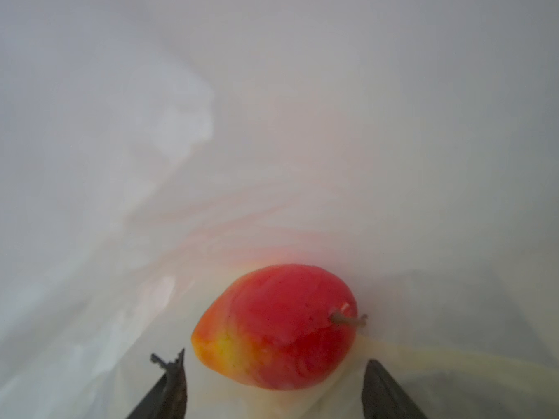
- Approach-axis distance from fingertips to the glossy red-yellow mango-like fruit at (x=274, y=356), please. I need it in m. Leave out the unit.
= 0.010
